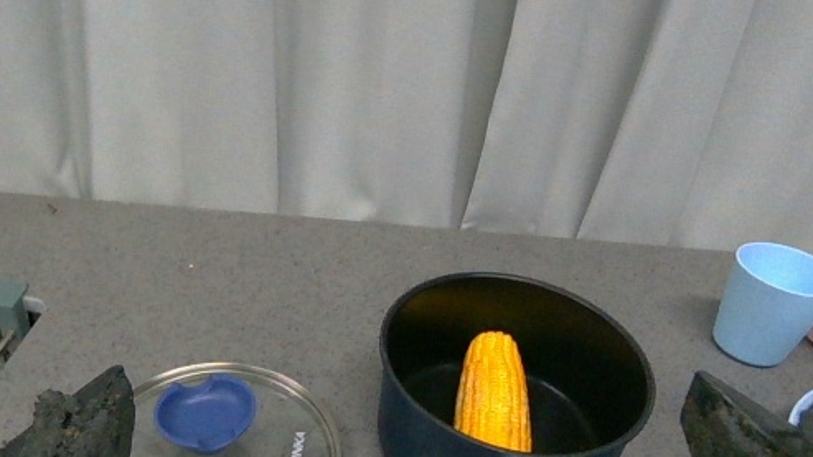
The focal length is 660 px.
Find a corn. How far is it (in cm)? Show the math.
Position in the image: (492, 416)
Endpoints: (459, 391), (526, 391)
Size in pixels = 526 - 459 = 67 px
Real size ≈ 4.3 cm
Distance from the camera = focal length · real size / size in pixels = 660 · 4.3 / 67 = 42.4 cm
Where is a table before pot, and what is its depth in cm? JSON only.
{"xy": [150, 289], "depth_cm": 58.8}
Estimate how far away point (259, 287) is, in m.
0.596
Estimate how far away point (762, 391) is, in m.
0.528
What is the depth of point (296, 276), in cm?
61.5
